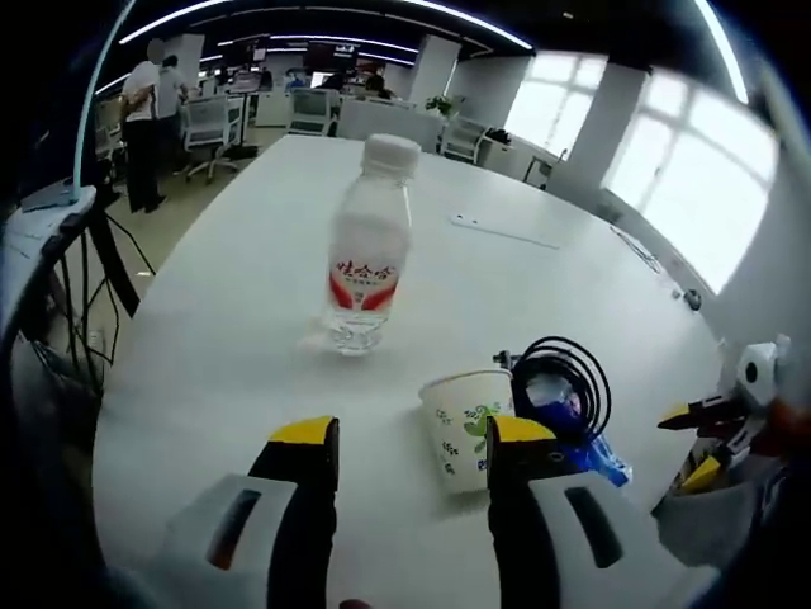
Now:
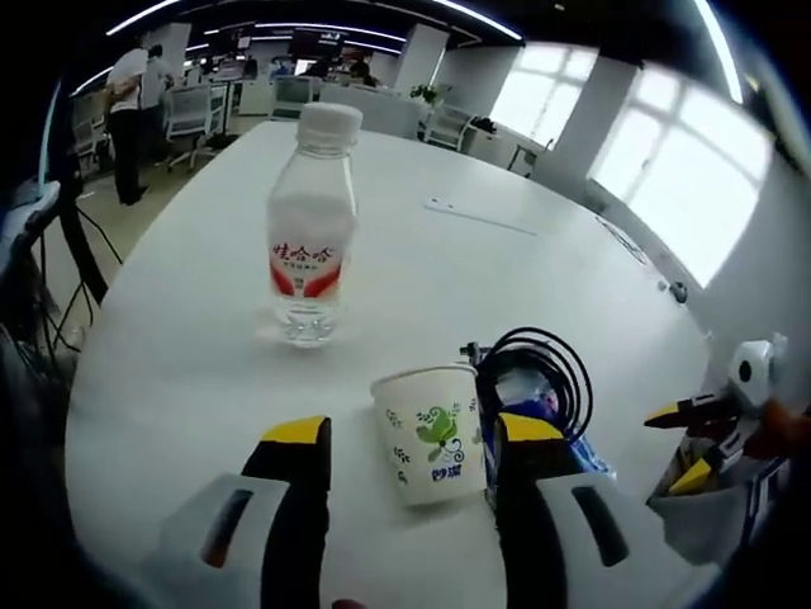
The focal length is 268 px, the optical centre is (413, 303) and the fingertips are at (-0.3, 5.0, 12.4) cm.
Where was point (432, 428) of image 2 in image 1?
[478, 423]
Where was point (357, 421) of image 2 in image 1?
[403, 421]
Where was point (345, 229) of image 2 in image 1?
[401, 249]
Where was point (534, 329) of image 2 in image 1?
[558, 338]
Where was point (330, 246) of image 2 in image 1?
[390, 265]
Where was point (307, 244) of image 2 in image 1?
[370, 262]
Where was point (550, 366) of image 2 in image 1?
[572, 371]
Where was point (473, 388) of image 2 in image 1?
[509, 390]
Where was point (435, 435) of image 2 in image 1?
[480, 430]
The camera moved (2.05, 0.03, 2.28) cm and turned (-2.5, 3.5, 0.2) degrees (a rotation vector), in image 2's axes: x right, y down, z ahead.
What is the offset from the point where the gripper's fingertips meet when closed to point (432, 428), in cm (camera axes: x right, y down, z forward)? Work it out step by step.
Same point in image 1: (478, 423)
Lens distortion: too large to triangulate
Estimated depth ≈ 13.6 cm
Right of the camera ≈ 1.0 cm
Down from the camera ≈ 6.9 cm
Offset = (right, down, depth) - fingertips = (1.0, 6.9, 13.6) - (-0.3, 5.0, 12.4) = (1.3, 1.9, 1.2) cm
If I closed now, would that point be between the fingertips? no
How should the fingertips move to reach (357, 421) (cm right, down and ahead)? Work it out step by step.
Same point in image 1: (403, 421)
Lens distortion: too large to triangulate
Estimated depth ≈ 17.8 cm
Right of the camera ≈ -4.1 cm
Down from the camera ≈ 8.6 cm
Offset = (right, down, depth) - fingertips = (-4.1, 8.6, 17.8) - (-0.3, 5.0, 12.4) = (-3.8, 3.6, 5.4) cm
If I closed now, would that point be between the fingertips? no
